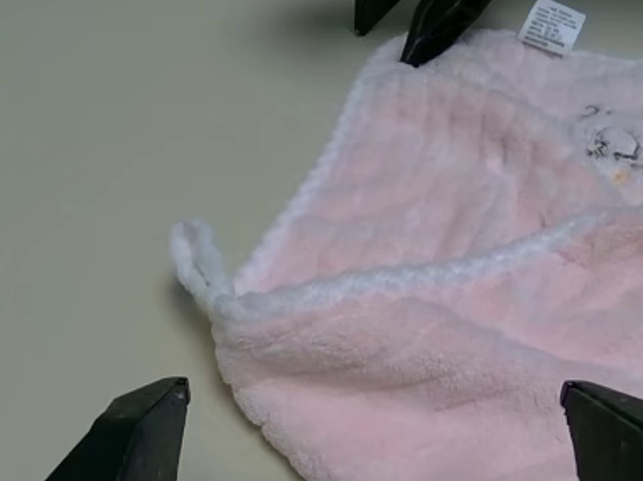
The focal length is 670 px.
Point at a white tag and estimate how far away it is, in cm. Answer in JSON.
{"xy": [554, 26], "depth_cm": 32.4}
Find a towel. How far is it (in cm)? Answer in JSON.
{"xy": [517, 221], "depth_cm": 25.8}
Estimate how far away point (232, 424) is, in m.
0.210
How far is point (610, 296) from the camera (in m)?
0.234
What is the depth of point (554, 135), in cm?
28.7
